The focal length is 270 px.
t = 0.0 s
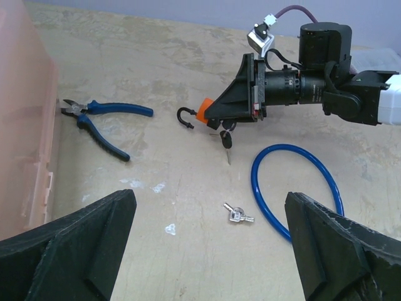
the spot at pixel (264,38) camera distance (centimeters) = 44.7
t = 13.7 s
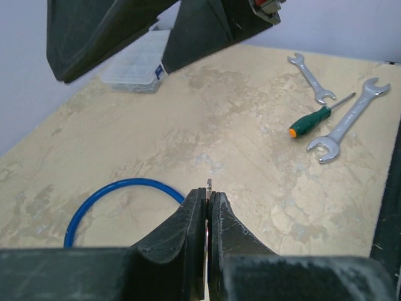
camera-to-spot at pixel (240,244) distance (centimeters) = 7.5
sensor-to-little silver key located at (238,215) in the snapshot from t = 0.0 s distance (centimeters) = 43.6
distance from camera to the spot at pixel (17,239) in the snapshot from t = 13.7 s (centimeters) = 46.0
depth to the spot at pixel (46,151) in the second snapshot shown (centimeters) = 58.4
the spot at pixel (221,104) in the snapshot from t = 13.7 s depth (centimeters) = 54.7
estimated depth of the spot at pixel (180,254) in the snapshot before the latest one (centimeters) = 39.3
